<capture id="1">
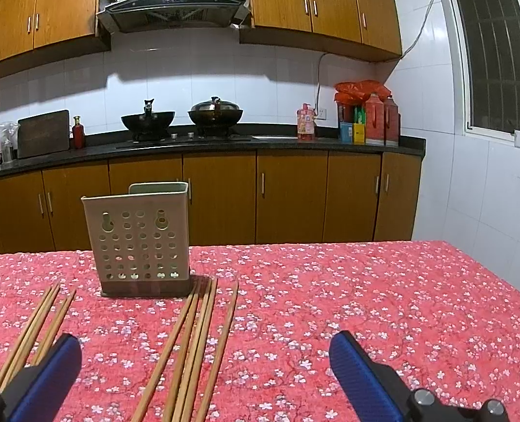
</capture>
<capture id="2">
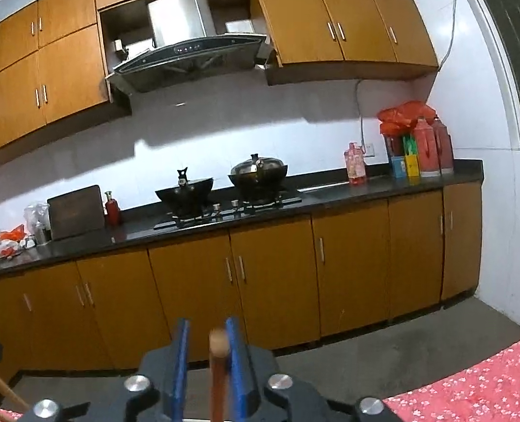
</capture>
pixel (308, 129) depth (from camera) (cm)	188.9
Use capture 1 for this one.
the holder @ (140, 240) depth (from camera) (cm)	35.1
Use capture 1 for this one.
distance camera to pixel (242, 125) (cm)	204.6
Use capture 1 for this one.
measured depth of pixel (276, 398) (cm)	22.6
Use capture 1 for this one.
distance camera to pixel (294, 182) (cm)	164.6
